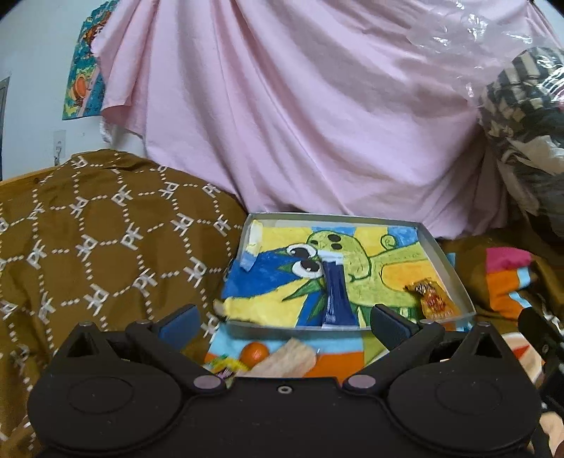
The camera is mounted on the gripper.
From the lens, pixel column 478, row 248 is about 39.1 centimeters away.
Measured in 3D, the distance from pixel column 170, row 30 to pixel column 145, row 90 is 14.4 centimeters.
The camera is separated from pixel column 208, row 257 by 35.2 centimeters.
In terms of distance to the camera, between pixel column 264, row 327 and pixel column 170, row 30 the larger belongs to pixel column 170, row 30.
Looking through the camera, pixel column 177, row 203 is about 36.9 centimeters away.
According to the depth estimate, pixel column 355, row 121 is 46.9 centimeters from the camera.
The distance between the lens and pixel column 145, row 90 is 43.8 centimeters.
